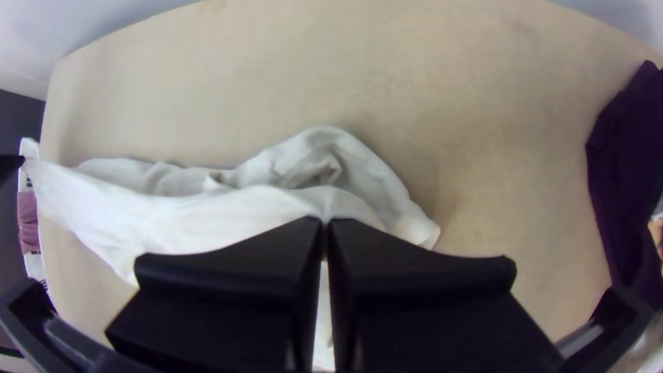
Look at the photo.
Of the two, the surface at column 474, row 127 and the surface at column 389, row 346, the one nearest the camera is the surface at column 389, row 346.
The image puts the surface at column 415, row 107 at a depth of 18 centimetres.
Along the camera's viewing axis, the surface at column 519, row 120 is 16 centimetres out.
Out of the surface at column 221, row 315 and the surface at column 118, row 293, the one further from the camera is the surface at column 118, row 293.
